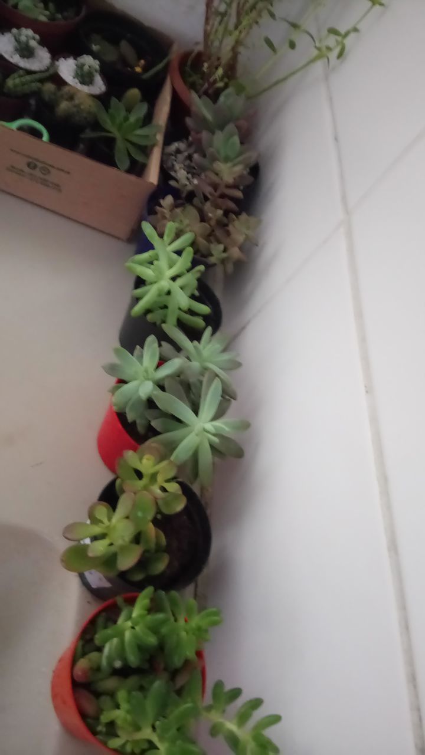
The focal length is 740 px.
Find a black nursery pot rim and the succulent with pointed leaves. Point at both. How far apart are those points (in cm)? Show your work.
Black nursery pot rim: pixel (183, 574), depth ~ 51.8 cm
Succulent with pointed leaves: pixel (196, 426), depth ~ 52.8 cm
Offset in the image plane ~ 10.3 cm
Depth offset = 52.8 - 51.8 = 1.0 cm
Straight-line distance = sqrt(offset in the image plane**2 + depth offset**2) = sqrt(10.3**2 + 1.0**2) = 10.3 cm
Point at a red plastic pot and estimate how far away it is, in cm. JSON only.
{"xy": [67, 689], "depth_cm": 45.9}
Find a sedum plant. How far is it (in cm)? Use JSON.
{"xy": [128, 526], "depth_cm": 46.3}
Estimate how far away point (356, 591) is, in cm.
41.6
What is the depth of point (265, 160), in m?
0.712
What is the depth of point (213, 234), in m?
0.664
